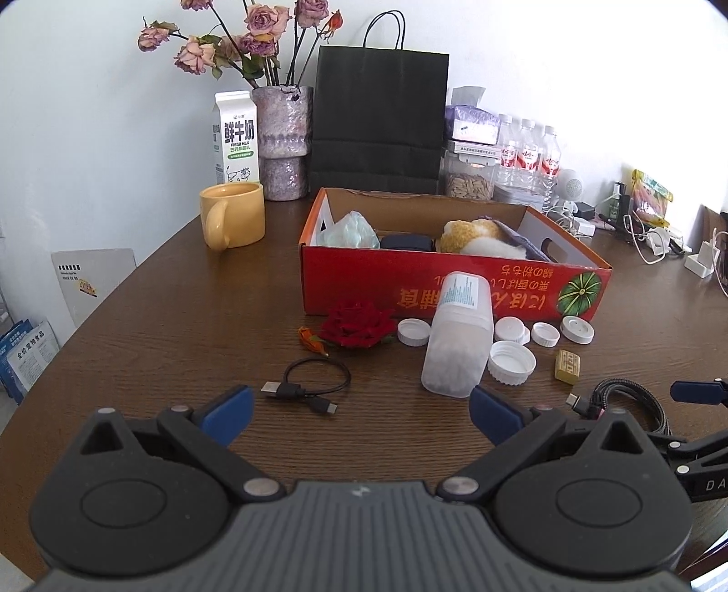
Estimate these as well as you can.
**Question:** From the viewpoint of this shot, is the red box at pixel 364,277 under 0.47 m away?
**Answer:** Yes

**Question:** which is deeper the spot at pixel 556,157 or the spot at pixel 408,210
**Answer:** Of the spot at pixel 556,157 and the spot at pixel 408,210, the one sitting further away is the spot at pixel 556,157.

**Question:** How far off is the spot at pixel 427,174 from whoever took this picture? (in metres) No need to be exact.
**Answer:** In this image, the depth of the spot at pixel 427,174 is roughly 0.62 m.

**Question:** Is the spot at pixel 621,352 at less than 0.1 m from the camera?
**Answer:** No

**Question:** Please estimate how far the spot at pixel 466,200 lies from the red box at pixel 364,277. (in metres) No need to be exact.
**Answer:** The 3D distance between the spot at pixel 466,200 and the red box at pixel 364,277 comes to 0.28 m.

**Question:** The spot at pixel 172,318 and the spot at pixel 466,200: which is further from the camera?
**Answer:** In terms of distance to the camera, between the spot at pixel 172,318 and the spot at pixel 466,200 the larger belongs to the spot at pixel 466,200.

